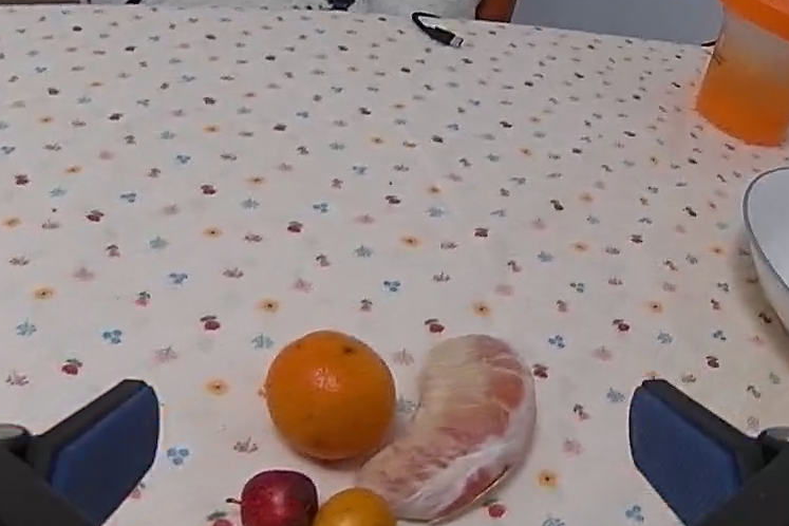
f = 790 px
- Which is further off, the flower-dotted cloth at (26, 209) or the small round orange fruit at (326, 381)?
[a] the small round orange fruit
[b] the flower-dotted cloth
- [b]
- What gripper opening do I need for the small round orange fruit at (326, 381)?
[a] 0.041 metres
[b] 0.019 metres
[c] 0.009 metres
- [a]
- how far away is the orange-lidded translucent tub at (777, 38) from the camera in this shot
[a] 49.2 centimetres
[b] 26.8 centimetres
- [a]
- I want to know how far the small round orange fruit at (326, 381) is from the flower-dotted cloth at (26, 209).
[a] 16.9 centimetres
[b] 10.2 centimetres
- [a]
